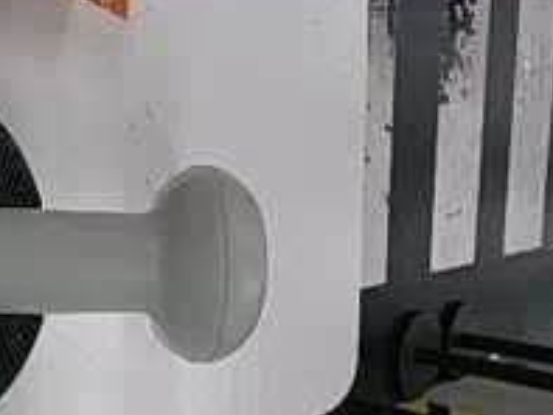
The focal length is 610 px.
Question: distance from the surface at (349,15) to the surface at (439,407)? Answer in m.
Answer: About 1.96 metres

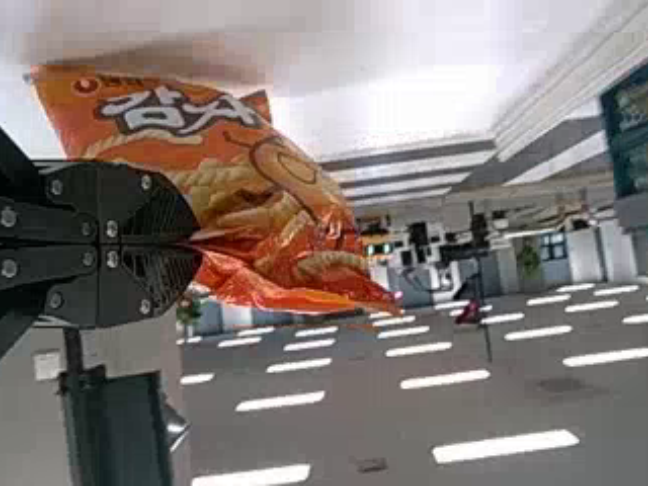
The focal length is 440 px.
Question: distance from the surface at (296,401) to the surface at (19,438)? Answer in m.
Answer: About 4.26 metres

